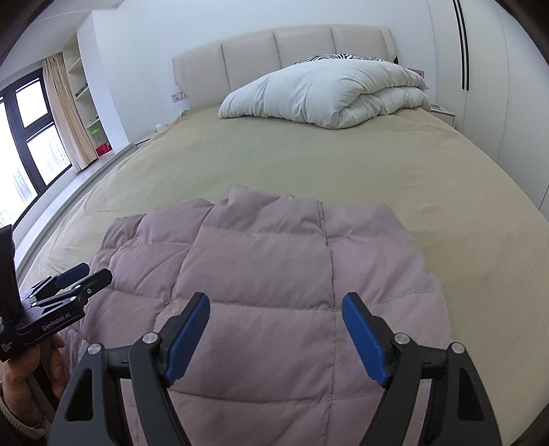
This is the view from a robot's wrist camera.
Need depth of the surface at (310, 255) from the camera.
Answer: Approximately 18.9 cm
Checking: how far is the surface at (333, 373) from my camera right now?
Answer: Approximately 11.9 cm
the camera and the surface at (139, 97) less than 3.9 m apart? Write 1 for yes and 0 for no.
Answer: 1
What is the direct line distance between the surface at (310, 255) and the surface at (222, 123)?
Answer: Approximately 107.2 cm
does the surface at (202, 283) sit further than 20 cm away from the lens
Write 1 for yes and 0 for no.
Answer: 0
